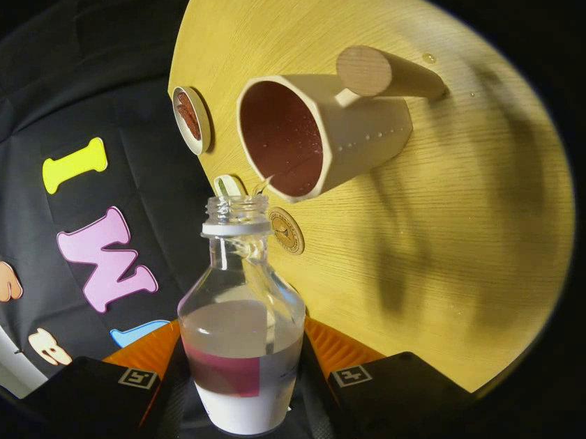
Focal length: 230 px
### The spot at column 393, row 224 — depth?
Roughly 0.229 meters from the viewpoint.

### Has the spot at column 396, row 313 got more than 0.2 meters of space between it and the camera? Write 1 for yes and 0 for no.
1

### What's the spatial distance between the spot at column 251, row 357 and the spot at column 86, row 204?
Somewhere around 0.823 meters.

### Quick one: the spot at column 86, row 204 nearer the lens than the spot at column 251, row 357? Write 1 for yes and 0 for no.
0

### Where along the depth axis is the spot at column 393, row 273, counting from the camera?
About 0.251 meters from the camera.

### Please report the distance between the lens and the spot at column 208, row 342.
Roughly 0.079 meters from the viewpoint.

